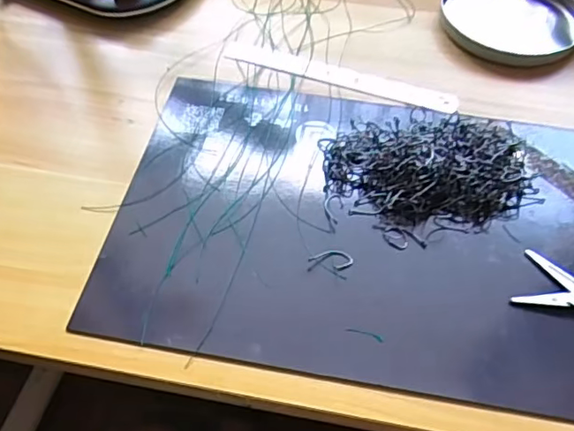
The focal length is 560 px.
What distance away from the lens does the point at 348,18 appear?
452 mm

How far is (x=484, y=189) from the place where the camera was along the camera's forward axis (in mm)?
328

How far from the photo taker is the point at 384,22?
0.451m

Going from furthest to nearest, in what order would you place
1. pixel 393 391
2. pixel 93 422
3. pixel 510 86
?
pixel 93 422, pixel 510 86, pixel 393 391

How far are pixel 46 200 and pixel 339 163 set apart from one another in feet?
0.595

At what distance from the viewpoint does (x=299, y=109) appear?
39.0 cm

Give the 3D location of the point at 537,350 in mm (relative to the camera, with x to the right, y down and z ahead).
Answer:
(128, 69, 285)

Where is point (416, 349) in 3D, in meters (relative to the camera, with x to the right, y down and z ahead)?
(0.066, 0.068, 0.284)

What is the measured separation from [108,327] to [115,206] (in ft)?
0.261

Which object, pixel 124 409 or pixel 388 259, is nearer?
pixel 388 259

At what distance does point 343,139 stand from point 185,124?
107 millimetres

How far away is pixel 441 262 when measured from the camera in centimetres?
31.5

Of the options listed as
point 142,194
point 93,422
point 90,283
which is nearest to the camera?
point 90,283

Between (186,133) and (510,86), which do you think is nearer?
(186,133)

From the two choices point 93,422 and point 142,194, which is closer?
point 142,194

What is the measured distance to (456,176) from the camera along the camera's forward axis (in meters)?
0.329

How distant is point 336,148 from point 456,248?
0.323 ft

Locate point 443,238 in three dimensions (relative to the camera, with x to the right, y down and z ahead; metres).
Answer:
(0.091, 0.014, 0.324)

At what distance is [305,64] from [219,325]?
22.1 cm

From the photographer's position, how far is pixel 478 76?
1.362 feet

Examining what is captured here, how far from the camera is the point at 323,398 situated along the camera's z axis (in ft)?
0.890

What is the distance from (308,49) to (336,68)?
0.030m

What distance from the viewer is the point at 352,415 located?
0.269 m
